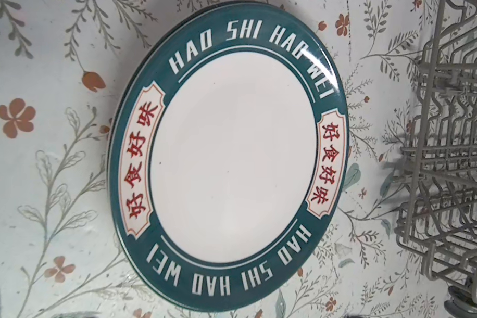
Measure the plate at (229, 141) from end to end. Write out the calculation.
True size ~ 16.9 cm
Edges: (195, 309), (258, 3)
Size in pixels = sqrt((258 - 195)**2 + (309 - 3)**2) = 312 px
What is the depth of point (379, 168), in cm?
32.3
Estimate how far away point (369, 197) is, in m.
0.32
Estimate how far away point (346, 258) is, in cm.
32.0
